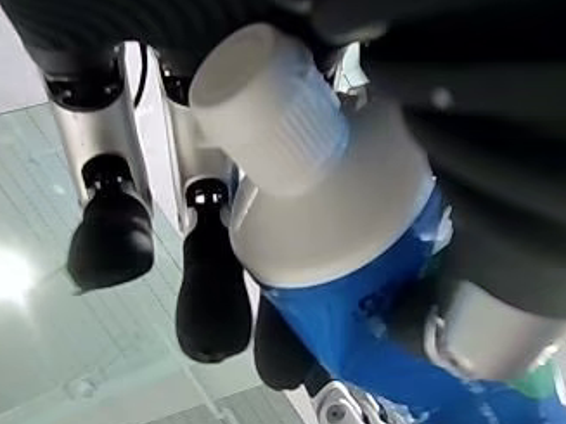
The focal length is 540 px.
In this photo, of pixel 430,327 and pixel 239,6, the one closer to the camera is pixel 239,6.
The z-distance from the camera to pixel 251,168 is 0.10 metres.
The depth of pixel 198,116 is 0.10 metres.
